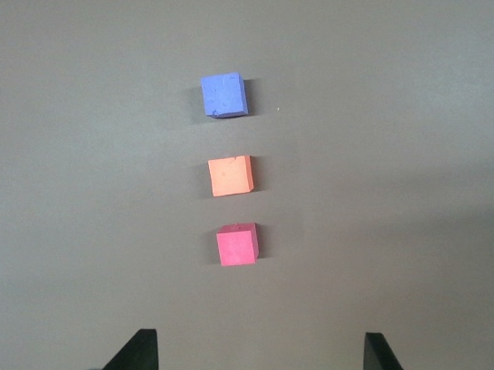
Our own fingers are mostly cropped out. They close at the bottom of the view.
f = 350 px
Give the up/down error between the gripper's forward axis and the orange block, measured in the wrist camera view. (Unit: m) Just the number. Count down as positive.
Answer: -0.102
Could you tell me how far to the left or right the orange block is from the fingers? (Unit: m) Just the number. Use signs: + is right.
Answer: -0.076
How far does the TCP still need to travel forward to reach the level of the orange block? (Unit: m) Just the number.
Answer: 0.421
